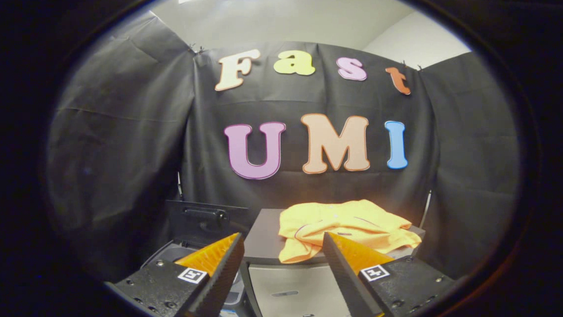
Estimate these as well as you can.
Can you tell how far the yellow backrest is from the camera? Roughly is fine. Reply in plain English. This photo doesn't show any yellow backrest.
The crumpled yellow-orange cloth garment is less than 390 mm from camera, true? yes
